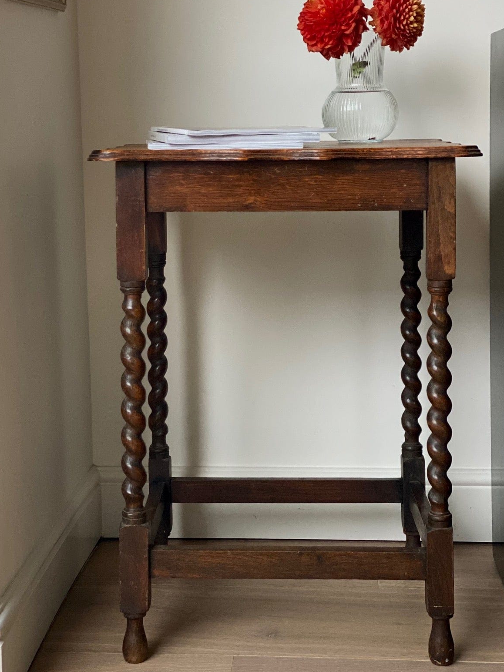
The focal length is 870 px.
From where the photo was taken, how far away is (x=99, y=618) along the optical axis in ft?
5.03

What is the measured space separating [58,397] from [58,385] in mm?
22

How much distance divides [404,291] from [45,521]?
782 millimetres

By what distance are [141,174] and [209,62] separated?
583 mm

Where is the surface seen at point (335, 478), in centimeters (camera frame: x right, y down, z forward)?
(16, 27, 167)

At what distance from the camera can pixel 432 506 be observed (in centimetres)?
136

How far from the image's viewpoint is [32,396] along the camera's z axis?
1.45 meters

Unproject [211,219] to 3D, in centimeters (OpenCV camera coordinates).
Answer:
(-8, -24, 182)

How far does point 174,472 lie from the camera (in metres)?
1.87

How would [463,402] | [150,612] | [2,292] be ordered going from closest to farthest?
[2,292] < [150,612] < [463,402]

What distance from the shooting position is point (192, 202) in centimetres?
130

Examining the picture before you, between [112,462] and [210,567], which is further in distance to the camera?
[112,462]

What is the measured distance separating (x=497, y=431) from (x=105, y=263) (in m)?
0.87

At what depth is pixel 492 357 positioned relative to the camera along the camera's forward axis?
5.84ft

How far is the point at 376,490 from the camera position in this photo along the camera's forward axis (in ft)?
5.48

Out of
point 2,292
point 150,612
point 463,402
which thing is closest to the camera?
point 2,292

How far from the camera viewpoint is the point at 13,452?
134 centimetres

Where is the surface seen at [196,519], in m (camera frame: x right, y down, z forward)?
(-0.12, 0.40, 1.88)

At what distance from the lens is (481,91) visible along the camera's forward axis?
1.75 m

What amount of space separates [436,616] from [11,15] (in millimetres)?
1147

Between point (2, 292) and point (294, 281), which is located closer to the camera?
point (2, 292)

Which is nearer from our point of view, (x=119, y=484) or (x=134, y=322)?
(x=134, y=322)

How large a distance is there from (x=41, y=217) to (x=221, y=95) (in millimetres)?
496
